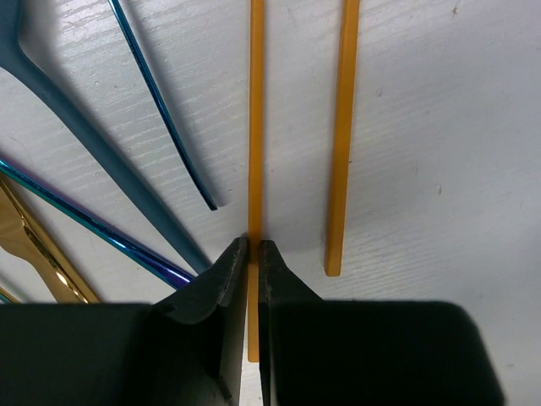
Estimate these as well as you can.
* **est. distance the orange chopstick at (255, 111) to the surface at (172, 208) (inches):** 2.1
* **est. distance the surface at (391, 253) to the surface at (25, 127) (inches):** 6.3
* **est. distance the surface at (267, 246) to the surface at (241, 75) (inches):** 2.6
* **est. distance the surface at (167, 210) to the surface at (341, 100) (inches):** 3.2
